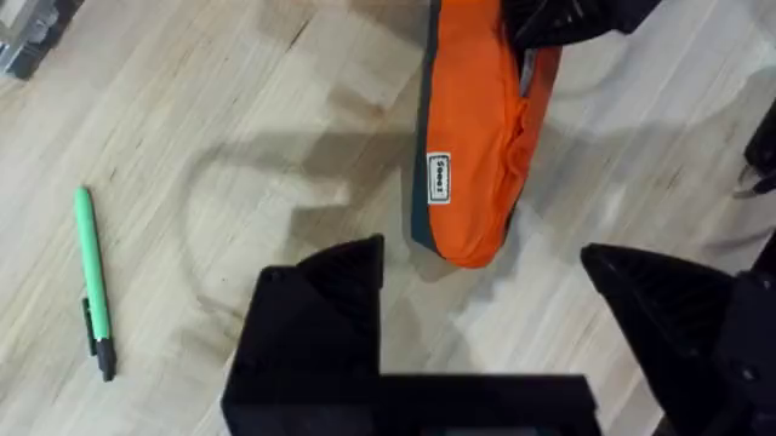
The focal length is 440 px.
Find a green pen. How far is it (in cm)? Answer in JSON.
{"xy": [92, 273], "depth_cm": 32.3}
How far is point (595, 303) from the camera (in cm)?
39.0
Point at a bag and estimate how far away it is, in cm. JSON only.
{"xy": [472, 144], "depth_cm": 29.5}
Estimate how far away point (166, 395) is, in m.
0.342
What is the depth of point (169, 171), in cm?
33.6
